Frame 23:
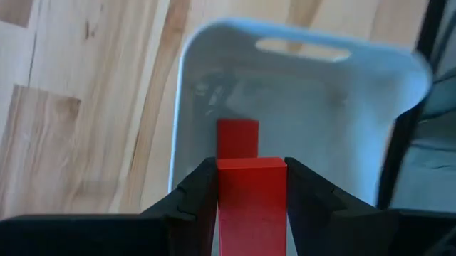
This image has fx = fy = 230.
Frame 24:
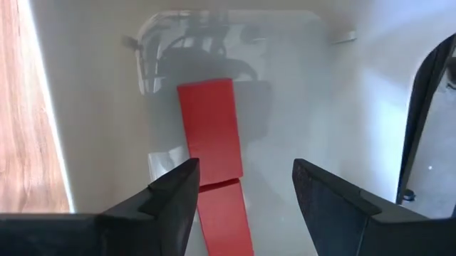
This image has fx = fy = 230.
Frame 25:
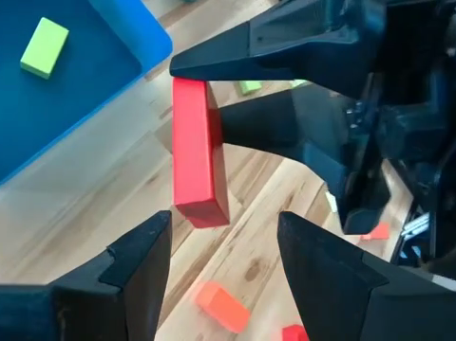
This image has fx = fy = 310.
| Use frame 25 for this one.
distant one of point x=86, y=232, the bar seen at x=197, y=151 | point x=86, y=232 |
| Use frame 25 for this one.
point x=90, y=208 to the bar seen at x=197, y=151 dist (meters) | 0.261 |
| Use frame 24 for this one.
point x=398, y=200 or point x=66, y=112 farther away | point x=398, y=200 |
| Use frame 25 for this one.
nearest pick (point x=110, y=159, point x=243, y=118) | point x=243, y=118 |
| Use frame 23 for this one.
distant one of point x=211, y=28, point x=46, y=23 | point x=46, y=23 |
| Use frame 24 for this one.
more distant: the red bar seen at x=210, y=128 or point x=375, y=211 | red bar seen at x=210, y=128 |
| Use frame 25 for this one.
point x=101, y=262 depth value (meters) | 0.066 |
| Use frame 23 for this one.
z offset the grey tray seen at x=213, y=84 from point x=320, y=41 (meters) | 0.072 |
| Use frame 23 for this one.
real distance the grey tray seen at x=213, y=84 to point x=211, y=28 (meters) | 0.085 |
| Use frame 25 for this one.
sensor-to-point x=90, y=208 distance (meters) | 0.331 |
